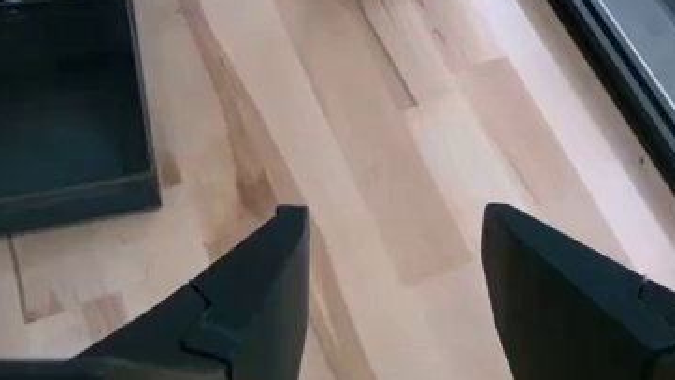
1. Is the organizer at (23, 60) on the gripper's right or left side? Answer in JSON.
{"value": "left"}
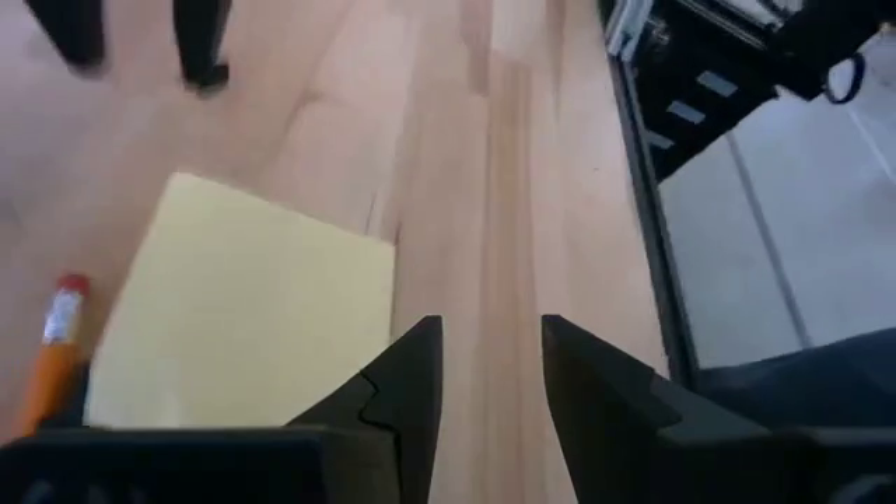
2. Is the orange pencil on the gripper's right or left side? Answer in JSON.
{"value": "left"}
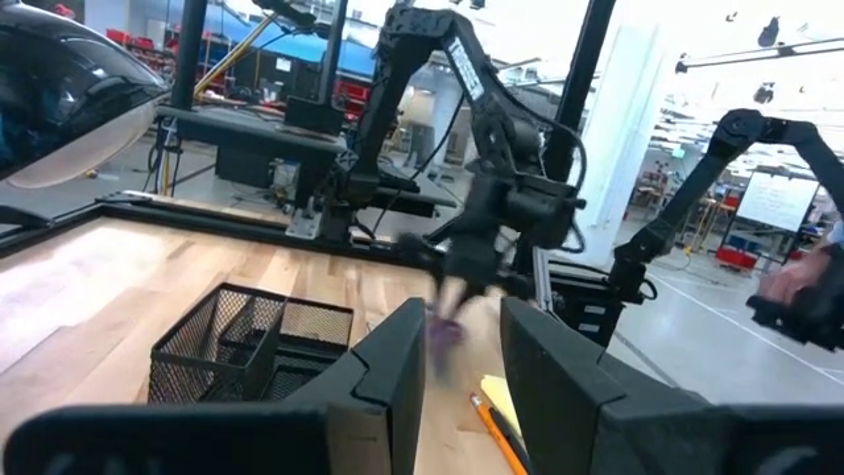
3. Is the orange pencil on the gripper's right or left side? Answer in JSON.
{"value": "right"}
